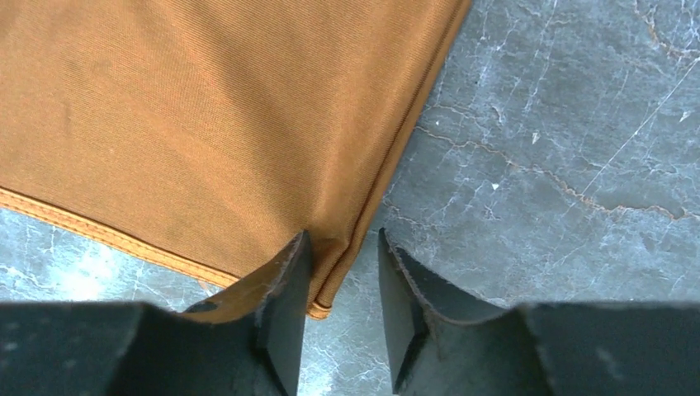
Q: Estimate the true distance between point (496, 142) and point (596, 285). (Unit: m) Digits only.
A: 0.087
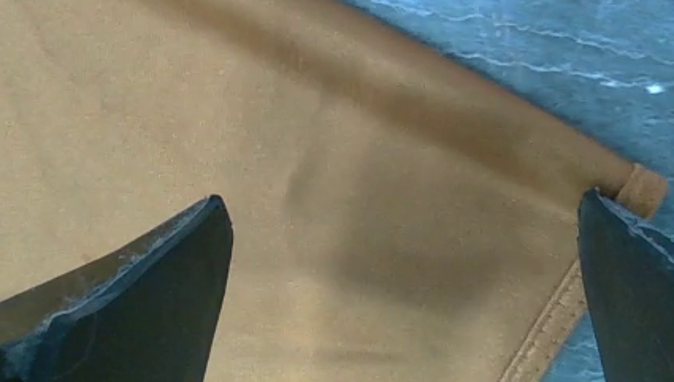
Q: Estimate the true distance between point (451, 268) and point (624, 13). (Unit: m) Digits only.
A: 0.071
